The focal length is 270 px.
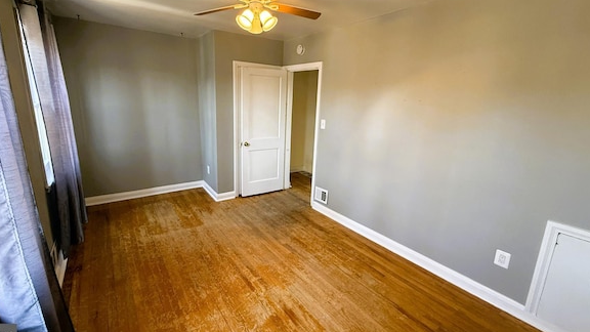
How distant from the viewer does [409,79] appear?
8.60ft

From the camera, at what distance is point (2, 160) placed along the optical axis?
3.67 ft

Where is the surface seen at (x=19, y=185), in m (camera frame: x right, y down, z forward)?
(-1.27, 0.09, 1.20)

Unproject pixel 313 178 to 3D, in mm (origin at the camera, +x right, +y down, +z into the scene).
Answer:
(264, 179, 3918)

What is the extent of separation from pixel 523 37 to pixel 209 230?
3.36 metres

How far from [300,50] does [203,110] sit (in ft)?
5.71

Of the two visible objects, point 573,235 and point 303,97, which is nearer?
point 573,235

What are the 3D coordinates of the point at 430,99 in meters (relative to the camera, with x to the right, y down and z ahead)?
(1.22, -0.60, 2.49)

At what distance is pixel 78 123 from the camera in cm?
344

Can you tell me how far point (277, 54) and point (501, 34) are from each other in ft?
9.23

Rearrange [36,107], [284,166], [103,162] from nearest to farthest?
[36,107] < [103,162] < [284,166]

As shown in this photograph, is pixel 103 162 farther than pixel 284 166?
No

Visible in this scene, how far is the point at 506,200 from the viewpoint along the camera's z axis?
2.15m

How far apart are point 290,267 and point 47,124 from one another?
250cm

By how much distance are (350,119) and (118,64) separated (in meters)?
3.17

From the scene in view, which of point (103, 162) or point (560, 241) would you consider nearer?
point (560, 241)

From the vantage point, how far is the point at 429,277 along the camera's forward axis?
8.52ft

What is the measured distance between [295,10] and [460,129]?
1.67m

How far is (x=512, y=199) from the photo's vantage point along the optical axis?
6.93 ft

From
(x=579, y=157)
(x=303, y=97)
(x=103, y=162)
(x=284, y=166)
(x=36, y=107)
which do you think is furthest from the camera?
(x=303, y=97)

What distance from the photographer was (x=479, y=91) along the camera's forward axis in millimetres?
2180

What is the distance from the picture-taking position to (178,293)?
220 centimetres

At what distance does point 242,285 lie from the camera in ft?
7.67
